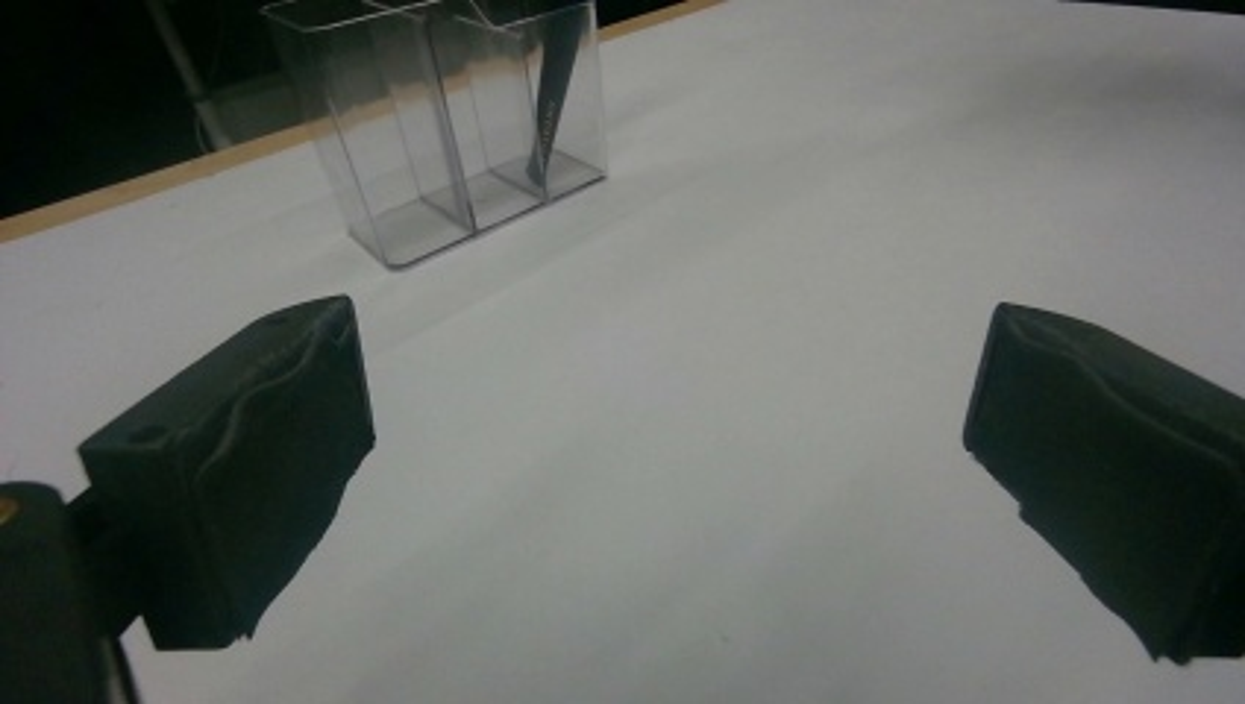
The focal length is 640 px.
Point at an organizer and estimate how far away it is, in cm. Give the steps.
Pixel: (447, 89)
Edges: (318, 143), (594, 35)
Span in the image = √((594 − 318)² + (143 − 35)²) = 296 px
Actual span ≈ 13.1 cm
Depth = focal length × actual span ÷ span in the image = 640 × 13.1 ÷ 296 = 28.3 cm
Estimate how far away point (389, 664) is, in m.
0.153
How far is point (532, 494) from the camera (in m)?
0.189
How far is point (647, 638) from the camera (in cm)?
15.3
